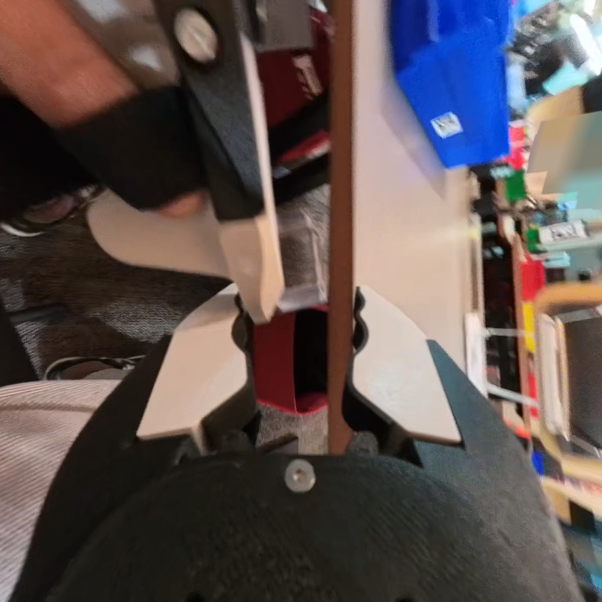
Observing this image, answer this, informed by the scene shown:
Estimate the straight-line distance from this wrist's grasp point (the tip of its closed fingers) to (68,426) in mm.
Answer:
269

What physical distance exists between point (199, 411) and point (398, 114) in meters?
0.42

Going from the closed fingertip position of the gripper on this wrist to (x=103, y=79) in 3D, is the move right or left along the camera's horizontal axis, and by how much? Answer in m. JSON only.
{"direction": "left", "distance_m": 0.040}

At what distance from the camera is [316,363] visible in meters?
0.90

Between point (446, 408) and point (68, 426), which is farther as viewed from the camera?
point (68, 426)

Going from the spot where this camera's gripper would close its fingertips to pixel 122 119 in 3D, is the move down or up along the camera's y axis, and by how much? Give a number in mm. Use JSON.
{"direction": "up", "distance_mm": 33}

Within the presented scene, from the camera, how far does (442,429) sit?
2.50 inches

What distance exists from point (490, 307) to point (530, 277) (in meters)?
0.51

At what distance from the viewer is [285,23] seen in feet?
1.83

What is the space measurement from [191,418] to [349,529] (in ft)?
0.14

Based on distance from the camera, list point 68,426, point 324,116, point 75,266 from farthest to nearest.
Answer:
point 324,116, point 75,266, point 68,426

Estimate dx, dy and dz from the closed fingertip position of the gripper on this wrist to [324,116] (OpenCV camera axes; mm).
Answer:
(78, -615, 707)

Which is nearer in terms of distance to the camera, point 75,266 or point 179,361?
point 179,361

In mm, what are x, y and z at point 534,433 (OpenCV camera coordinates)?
(1569, 890, 1698)

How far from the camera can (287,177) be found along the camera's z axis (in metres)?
0.87

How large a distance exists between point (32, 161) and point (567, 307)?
705 mm

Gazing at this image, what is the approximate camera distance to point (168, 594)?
3.7cm

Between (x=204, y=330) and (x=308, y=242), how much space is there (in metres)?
0.76

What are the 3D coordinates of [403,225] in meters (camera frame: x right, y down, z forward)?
(0.137, -0.101, 0.337)

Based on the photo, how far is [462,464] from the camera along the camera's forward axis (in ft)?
0.18

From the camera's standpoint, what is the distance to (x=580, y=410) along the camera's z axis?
459 millimetres

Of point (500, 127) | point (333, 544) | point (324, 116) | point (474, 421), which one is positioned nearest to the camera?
point (333, 544)

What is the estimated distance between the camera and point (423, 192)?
0.40 meters

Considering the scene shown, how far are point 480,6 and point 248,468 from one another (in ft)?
2.24

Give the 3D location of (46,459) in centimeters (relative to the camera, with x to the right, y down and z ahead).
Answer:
(-19.9, 12.4, 19.7)

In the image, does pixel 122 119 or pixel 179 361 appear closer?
pixel 122 119

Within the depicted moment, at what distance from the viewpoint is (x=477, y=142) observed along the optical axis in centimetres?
42.8
